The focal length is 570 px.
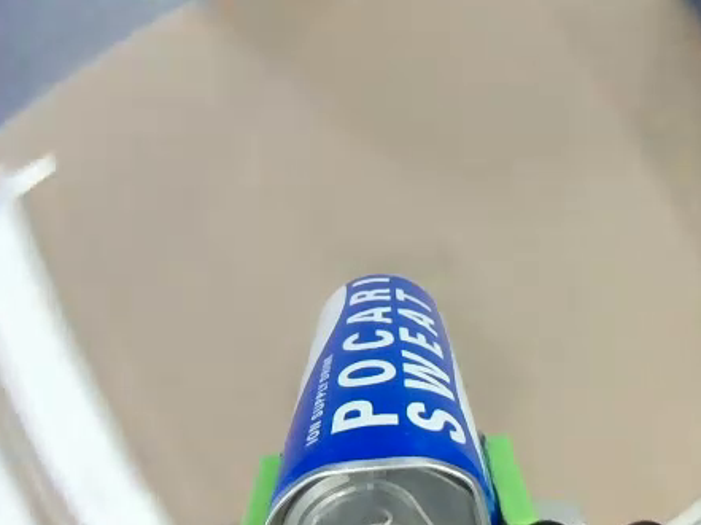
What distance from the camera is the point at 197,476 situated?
16.12 inches

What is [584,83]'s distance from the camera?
0.437 meters

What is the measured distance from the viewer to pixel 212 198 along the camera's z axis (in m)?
0.436

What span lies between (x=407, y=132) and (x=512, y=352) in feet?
0.608

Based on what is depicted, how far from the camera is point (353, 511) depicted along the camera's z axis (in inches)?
4.06

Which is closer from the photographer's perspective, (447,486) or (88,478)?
(447,486)

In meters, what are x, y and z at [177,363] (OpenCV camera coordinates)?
(-0.133, 0.075, 0.421)

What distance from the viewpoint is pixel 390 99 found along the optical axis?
441 mm

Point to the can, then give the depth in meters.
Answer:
(385, 384), 0.130 meters

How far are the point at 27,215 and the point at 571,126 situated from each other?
45.8cm

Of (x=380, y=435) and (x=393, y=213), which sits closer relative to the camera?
(x=380, y=435)

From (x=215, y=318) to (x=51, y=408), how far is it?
0.525 feet

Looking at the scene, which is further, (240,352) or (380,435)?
(240,352)

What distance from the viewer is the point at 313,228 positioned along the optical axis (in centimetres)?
43.0

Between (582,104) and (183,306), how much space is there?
0.357 metres

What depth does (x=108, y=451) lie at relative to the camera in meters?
0.410

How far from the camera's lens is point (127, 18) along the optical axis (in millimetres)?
1141

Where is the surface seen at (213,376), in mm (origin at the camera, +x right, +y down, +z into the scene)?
(-104, 84, 419)
